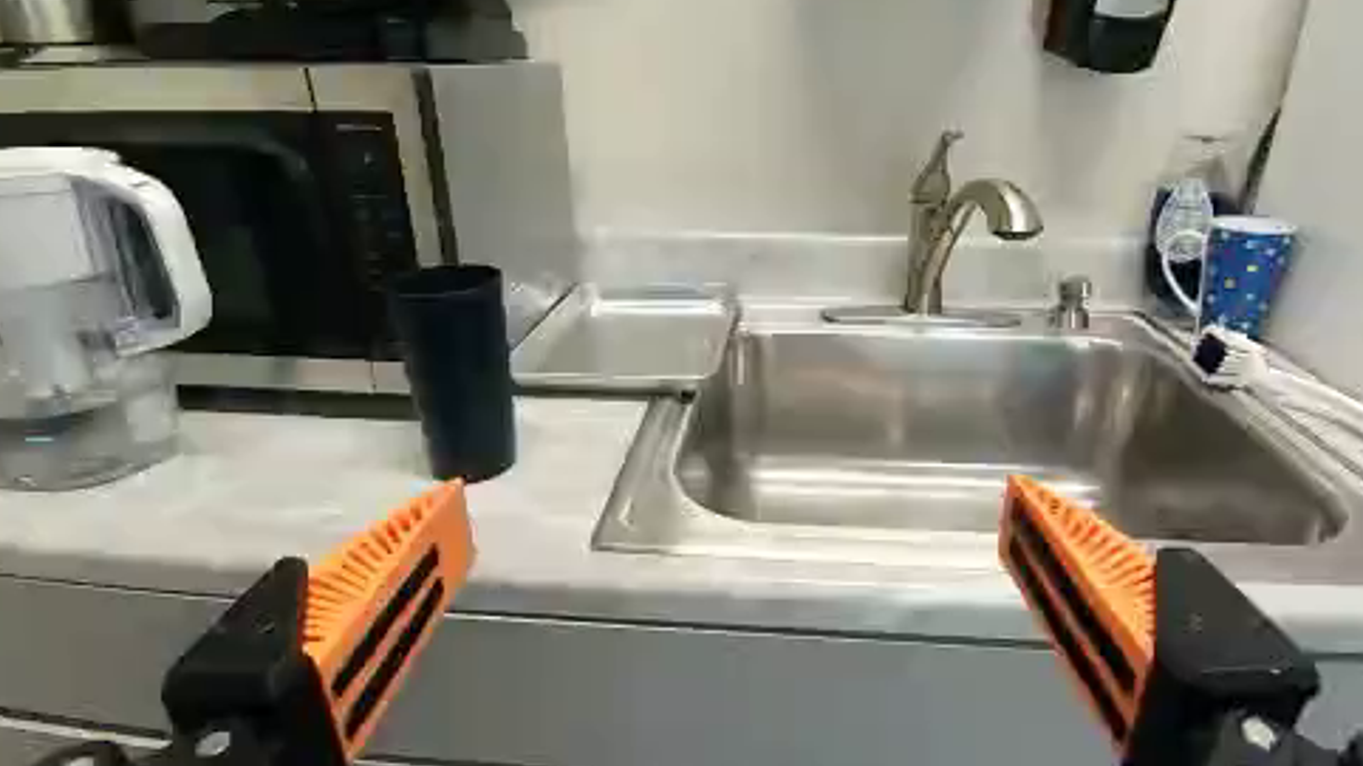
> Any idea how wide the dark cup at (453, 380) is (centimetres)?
7.7 cm
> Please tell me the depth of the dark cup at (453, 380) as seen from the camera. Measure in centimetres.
53.3 cm
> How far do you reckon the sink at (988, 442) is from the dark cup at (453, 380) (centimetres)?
66.8 cm
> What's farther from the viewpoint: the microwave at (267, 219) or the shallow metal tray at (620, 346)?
the shallow metal tray
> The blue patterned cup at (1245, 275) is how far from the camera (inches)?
31.0 in
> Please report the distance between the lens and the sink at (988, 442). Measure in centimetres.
88.8 cm
